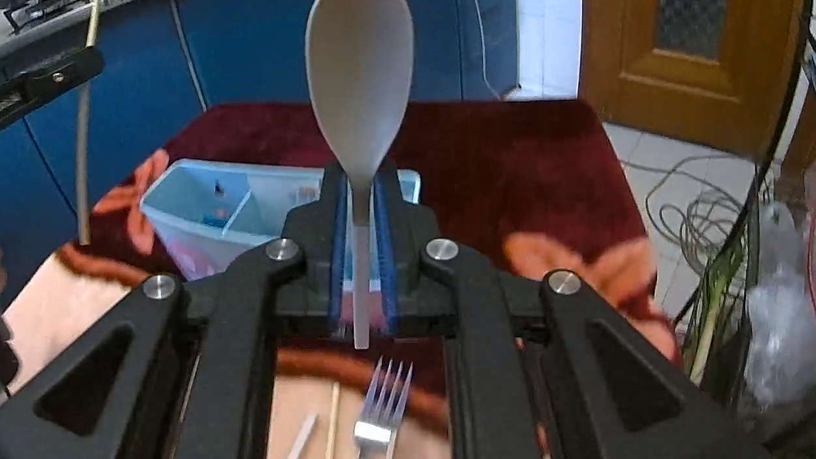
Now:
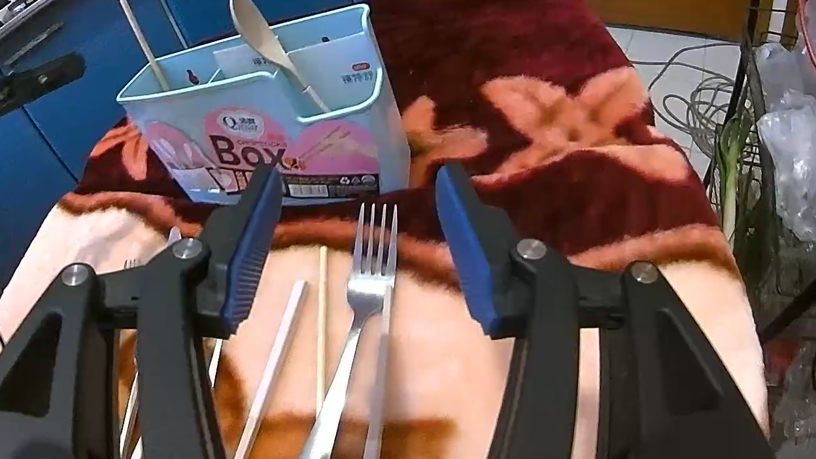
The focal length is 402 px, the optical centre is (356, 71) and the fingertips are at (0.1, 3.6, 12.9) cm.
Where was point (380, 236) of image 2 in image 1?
[393, 388]
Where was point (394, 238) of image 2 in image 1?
[405, 391]
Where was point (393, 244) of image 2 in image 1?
[403, 397]
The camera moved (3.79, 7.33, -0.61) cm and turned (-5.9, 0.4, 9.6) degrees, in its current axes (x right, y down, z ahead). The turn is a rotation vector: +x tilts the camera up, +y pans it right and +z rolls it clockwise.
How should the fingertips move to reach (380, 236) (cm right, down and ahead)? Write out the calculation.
Same point in image 1: (393, 388)
Lens distortion: too large to triangulate
Depth ≈ 21.5 cm
Right of the camera ≈ 1.4 cm
Down from the camera ≈ 9.4 cm
From the fingertips = (right, down, depth) − fingertips = (1.4, 9.4, 21.5) − (0.1, 3.6, 12.9) = (1.3, 5.8, 8.6) cm
Between the fingers? no
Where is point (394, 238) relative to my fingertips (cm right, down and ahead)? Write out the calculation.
Same point in image 1: (405, 391)
Lens distortion: too large to triangulate
Depth ≈ 20.9 cm
Right of the camera ≈ 2.1 cm
Down from the camera ≈ 9.3 cm
From the fingertips = (right, down, depth) − fingertips = (2.1, 9.3, 20.9) − (0.1, 3.6, 12.9) = (2.0, 5.7, 8.0) cm
Between the fingers? no
